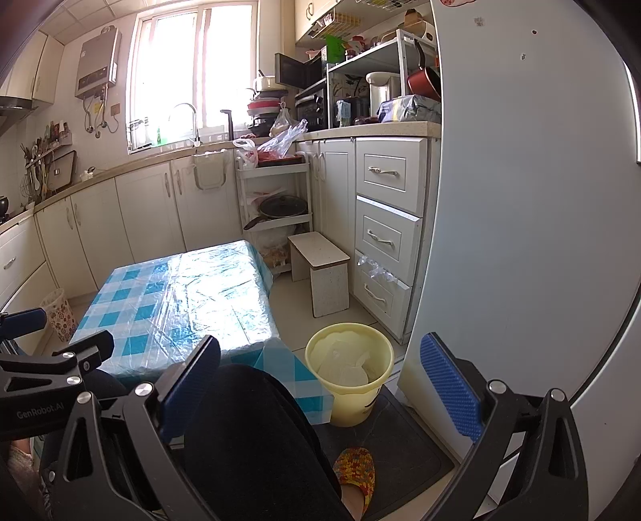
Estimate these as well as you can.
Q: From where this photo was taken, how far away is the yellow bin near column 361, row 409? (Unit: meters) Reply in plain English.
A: The camera is 0.554m from the yellow bin near column 361, row 409.
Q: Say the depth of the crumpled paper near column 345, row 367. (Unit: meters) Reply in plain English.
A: It's 0.654m away.
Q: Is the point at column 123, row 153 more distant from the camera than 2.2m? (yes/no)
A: no
